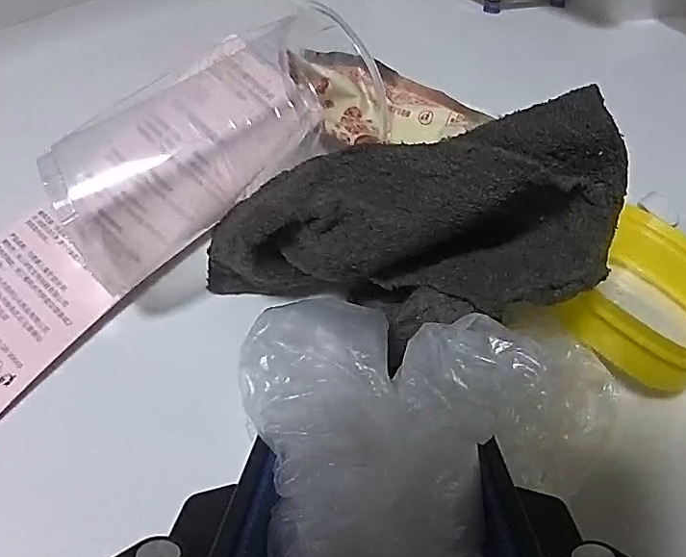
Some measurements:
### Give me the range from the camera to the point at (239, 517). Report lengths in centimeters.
8.4 cm.

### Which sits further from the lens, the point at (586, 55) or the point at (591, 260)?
The point at (586, 55).

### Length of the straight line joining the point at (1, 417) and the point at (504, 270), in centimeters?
14.9 cm.

